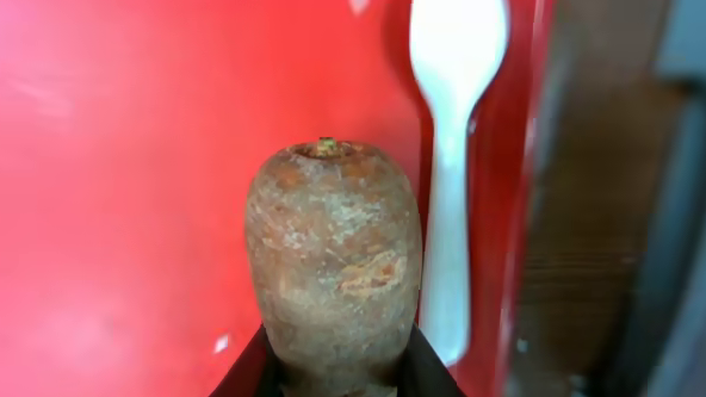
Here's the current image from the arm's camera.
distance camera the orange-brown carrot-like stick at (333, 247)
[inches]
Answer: 2.4
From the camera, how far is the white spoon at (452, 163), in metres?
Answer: 0.136
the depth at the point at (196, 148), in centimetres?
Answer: 12.7
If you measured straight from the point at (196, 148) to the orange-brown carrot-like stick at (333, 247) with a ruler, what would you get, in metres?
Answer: 0.085
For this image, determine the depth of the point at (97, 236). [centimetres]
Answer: 12.9
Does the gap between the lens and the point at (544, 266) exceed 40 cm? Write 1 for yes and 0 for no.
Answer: 0
